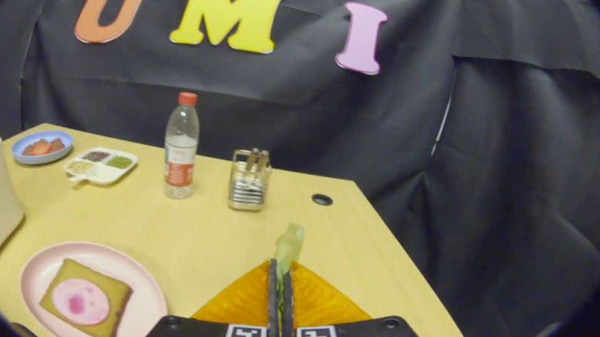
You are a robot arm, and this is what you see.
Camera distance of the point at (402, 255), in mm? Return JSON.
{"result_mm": 442}
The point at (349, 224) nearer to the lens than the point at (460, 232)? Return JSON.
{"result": true}
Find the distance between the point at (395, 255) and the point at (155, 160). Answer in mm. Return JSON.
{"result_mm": 630}
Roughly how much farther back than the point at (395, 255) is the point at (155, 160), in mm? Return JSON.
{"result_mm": 115}
